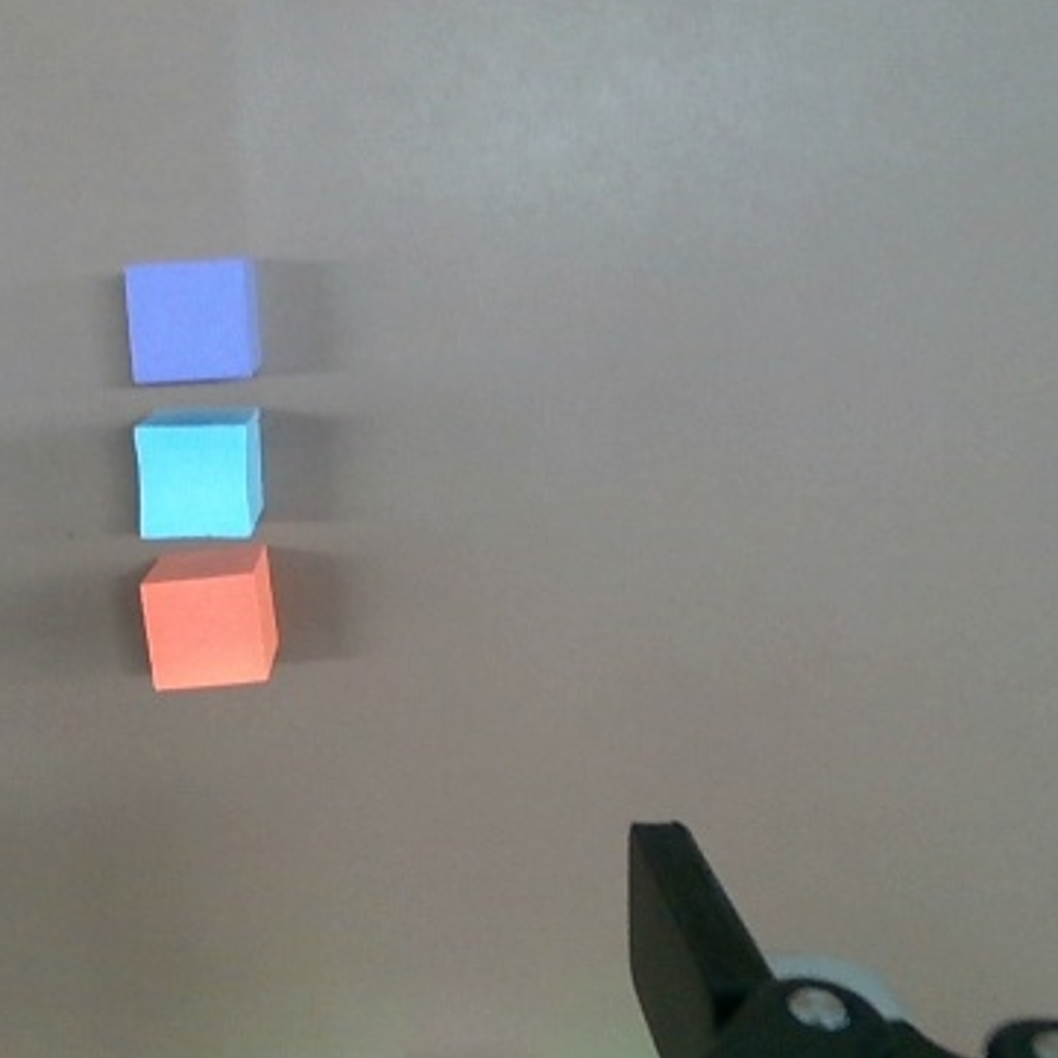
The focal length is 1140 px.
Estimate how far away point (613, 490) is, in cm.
64.9
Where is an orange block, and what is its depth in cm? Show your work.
Location: (209, 619)
Opposite edges: (145, 626), (273, 610)
Size in the image = √((273 - 145)² + (626 - 610)²) = 129 px
Actual size ≈ 6.9 cm
Distance from the camera = focal length · actual size / size in the image = 1140 · 6.9 / 129 = 61.0 cm
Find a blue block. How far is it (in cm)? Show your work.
Location: (191, 309)
Opposite edges: (130, 325), (256, 318)
Size in the image = √((256 - 130)² + (325 - 318)²) = 126 px
Actual size ≈ 6.4 cm
Distance from the camera = focal length · actual size / size in the image = 1140 · 6.4 / 126 = 57.9 cm
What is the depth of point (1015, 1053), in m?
0.10
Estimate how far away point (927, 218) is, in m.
0.62
